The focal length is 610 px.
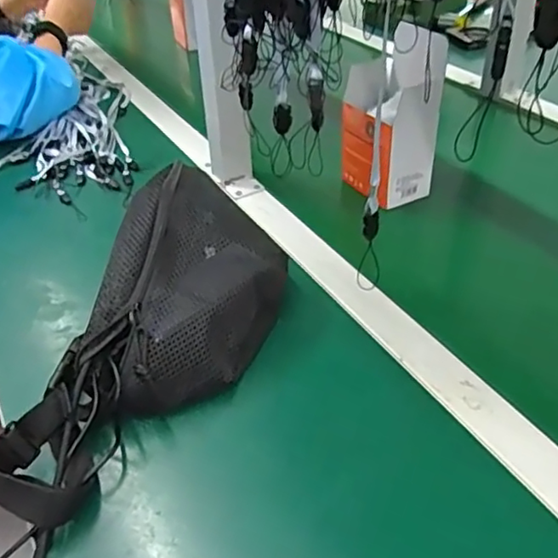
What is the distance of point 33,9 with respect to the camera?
106.5 centimetres

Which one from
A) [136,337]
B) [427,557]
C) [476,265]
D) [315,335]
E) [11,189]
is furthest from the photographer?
[476,265]

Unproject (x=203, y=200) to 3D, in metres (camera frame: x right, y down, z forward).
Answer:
(-0.074, -0.078, 0.594)

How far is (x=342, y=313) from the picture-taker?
0.546 meters

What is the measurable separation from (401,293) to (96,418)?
74.9 cm

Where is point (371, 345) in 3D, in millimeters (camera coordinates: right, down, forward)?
(77, 56, 518)

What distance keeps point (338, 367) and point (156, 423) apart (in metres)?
0.153

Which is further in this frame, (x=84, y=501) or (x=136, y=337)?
(x=136, y=337)

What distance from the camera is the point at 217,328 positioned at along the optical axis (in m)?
0.477

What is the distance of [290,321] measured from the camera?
542 millimetres

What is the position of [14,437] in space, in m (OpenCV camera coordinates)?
(-0.183, 0.110, 0.413)

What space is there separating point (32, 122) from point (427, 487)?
28.09 inches

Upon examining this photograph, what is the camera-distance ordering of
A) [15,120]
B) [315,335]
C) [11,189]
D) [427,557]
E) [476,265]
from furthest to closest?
[476,265] → [15,120] → [11,189] → [315,335] → [427,557]

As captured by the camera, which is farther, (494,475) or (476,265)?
(476,265)

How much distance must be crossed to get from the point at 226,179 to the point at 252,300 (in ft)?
0.858

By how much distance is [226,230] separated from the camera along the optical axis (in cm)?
55.1

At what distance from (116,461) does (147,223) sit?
19.0 cm

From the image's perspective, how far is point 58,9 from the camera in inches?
38.31

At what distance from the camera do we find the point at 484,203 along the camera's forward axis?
1020 mm

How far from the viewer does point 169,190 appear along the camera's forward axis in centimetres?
52.4

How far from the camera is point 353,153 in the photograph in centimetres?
69.9

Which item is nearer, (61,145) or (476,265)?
(61,145)

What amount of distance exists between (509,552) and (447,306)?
71.0cm
